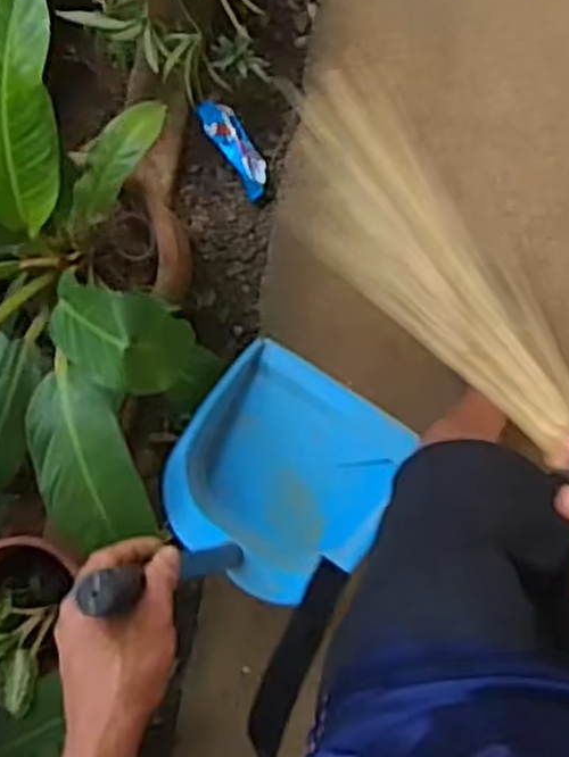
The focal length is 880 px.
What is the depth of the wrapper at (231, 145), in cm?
143.0
